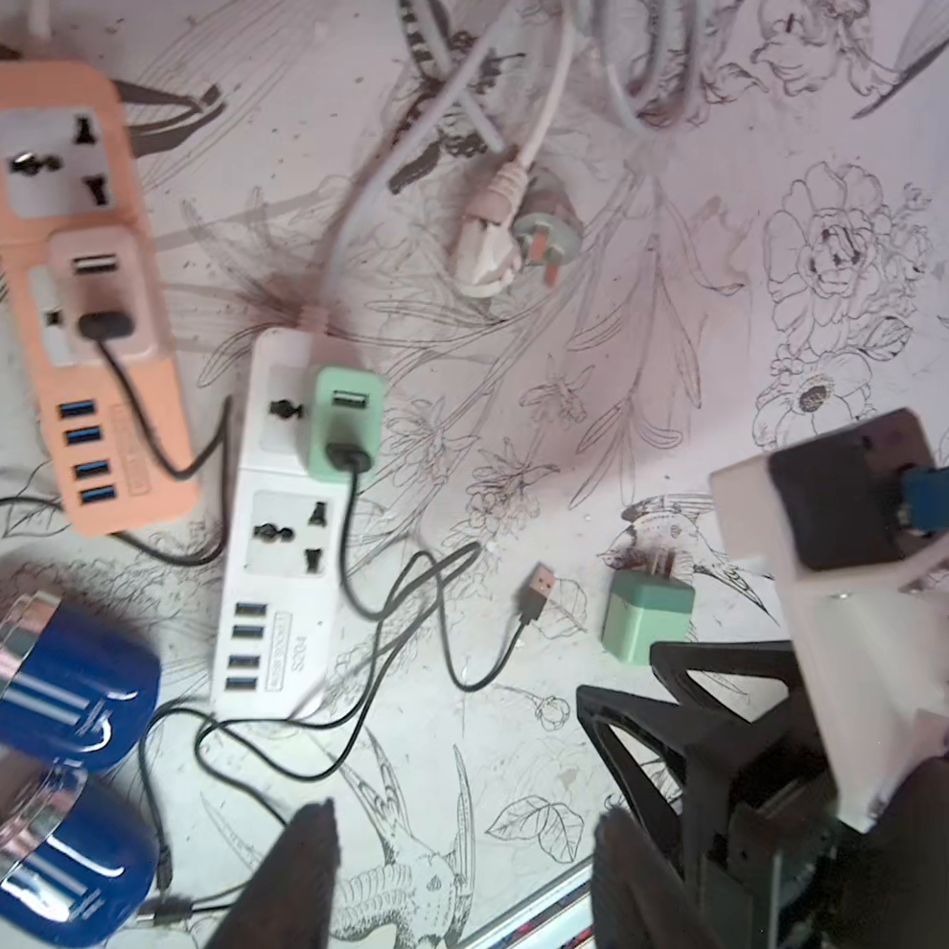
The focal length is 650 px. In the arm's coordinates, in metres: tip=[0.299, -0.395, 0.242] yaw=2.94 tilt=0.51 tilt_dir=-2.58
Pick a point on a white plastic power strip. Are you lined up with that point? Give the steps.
White plastic power strip: at (278, 614)
Going straight down, the gripper lands at: (295, 545)
Error right in the picture ≈ -0.008 m
Error up in the picture ≈ -0.028 m
Picture right, in the arm's axes = (cos(yaw), sin(yaw)) = (cos(2.94), sin(2.94)) = (-0.980, 0.200)
Picture up, in the arm's axes = (-sin(yaw), cos(yaw)) = (-0.200, -0.980)
Move = error right × picture right + error up × picture up = -0.008 × (-0.980, 0.200) + (-0.028) × (-0.200, -0.980) = (0.013, 0.026) m
New position = tip + move = (0.299, -0.395) + (0.013, 0.026) = (0.312, -0.369) m
Length of the move = √(0.013² + 0.026²) = 0.029 m
Lined up (within 0.02 m)? 0.029 ≥ 0.02, so no
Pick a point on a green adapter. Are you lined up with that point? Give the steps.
Green adapter: at (648, 602)
Going straight down, the gripper lands at: (295, 545)
Error right in the picture ≈ 0.188 m
Error up in the picture ≈ -0.046 m
Picture right, in the arm's axes = (cos(yaw), sin(yaw)) = (cos(2.94), sin(2.94)) = (-0.980, 0.200)
Picture up, in the arm's axes = (-sin(yaw), cos(yaw)) = (-0.200, -0.980)
Move = error right × picture right + error up × picture up = 0.188 × (-0.980, 0.200) + (-0.046) × (-0.200, -0.980) = (-0.175, 0.083) m
New position = tip + move = (0.299, -0.395) + (-0.175, 0.083) = (0.124, -0.312) m
Length of the move = √((-0.175)² + 0.083²) = 0.194 m
Lined up (within 0.02 m)? 0.194 ≥ 0.02, so no
